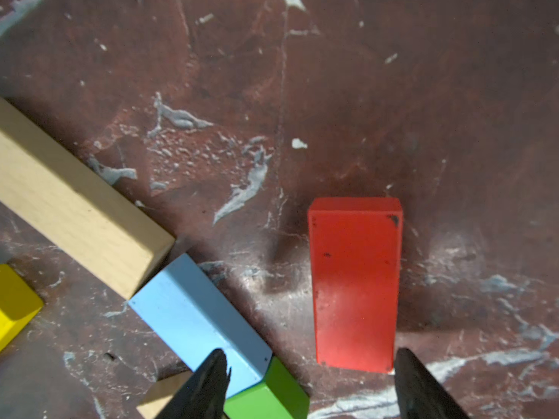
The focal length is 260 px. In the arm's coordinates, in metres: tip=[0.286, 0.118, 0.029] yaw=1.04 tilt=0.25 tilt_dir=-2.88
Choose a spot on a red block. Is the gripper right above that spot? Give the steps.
Red block: at (354, 225)
Spot straight below the gripper: (312, 351)
Gap right in the image ≈ 0.014 m
Gap up in the image ≈ 0.050 m
Image right, in the arm's axes = (cos(yaw), sin(yaw)) = (cos(1.04), sin(1.04)) = (0.506, 0.862)
Image up, in the arm's axes = (-sin(yaw), cos(yaw)) = (-0.862, 0.506)
Move = gap right · image right + gap up · image up = 0.014 · (0.506, 0.862) + 0.050 · (-0.862, 0.506) = (-0.036, 0.037) m
New position = tip + move = (0.286, 0.118) + (-0.036, 0.037) = (0.250, 0.155) m
Distance to move = √((-0.036)² + 0.037²) = 0.052 m
Lined up (within 0.02 m)? 0.052 ≥ 0.02, so no
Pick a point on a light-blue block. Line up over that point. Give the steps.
Light-blue block: at (181, 305)
Spot straight below the gripper: (312, 351)
Gap right in the image ≈ -0.055 m
Gap up in the image ≈ 0.012 m
Image right, in the arm's axes = (cos(yaw), sin(yaw)) = (cos(1.04), sin(1.04)) = (0.506, 0.862)
Image up, in the arm's axes = (-sin(yaw), cos(yaw)) = (-0.862, 0.506)
Move = gap right · image right + gap up · image up = -0.055 · (0.506, 0.862) + 0.012 · (-0.862, 0.506) = (-0.038, -0.041) m
New position = tip + move = (0.286, 0.118) + (-0.038, -0.041) = (0.248, 0.077) m
Distance to move = √((-0.038)² + (-0.041)²) = 0.056 m
Lined up to begin with (within 0.02 m)? 0.056 ≥ 0.02, so no
